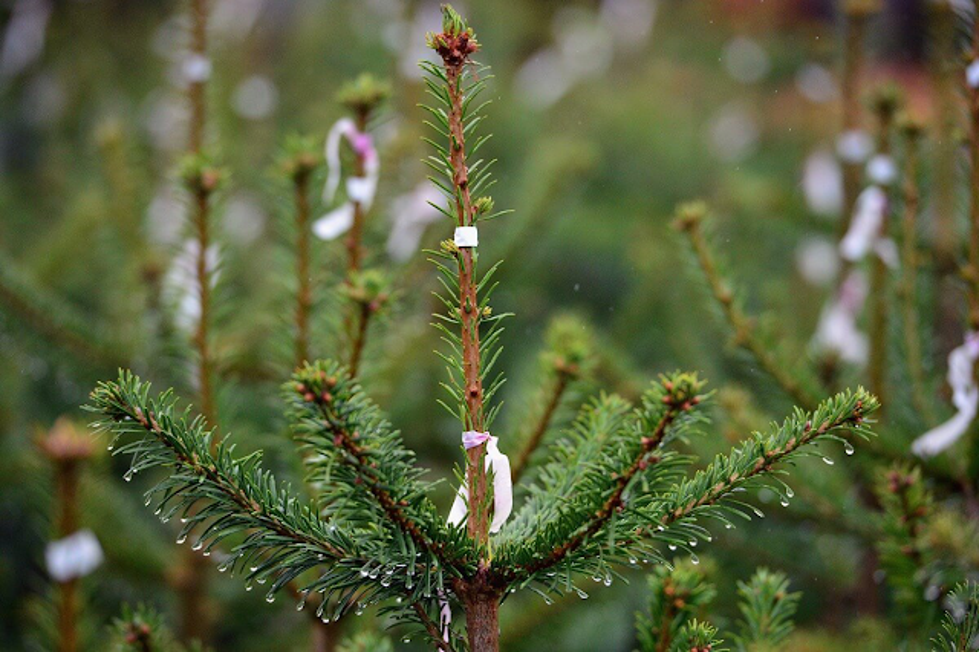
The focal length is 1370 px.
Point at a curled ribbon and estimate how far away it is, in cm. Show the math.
Pixel: (354, 182)
Edge pixels: (335, 237), (355, 124)
Size in the image = sqrt((355 - 335)^2 + (237 - 124)^2) = 115 px
Real size: about 7.1 cm
Distance from the camera = focal length * real size / size in the image = 1370 * 7.1 / 115 = 84.6 cm
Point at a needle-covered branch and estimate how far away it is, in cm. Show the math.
Pixel: (216, 487)
Edge pixels: (94, 392), (326, 563)
Size in the image = sqrt((326 - 94)^2 + (563 - 392)^2) = 288 px
Real size: about 13.3 cm
Distance from the camera = focal length * real size / size in the image = 1370 * 13.3 / 288 = 63.3 cm
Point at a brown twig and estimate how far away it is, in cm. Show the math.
Pixel: (913, 270)
Edge pixels: (907, 123), (926, 420)
Size in the image = sqrt((926 - 907)^2 + (420 - 123)^2) = 298 px
Real size: about 20.7 cm
Distance from the camera = focal length * real size / size in the image = 1370 * 20.7 / 298 = 95.2 cm
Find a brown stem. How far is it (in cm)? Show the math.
Pixel: (468, 309)
Edge pixels: (455, 66), (482, 539)
Size in the image = sqrt((482 - 455)^2 + (539 - 66)^2) = 474 px
Real size: about 22.2 cm
Distance from the camera = focal length * real size / size in the image = 1370 * 22.2 / 474 = 64.2 cm
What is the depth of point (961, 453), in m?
0.885
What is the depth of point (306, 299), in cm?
85.5
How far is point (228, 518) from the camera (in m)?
0.632
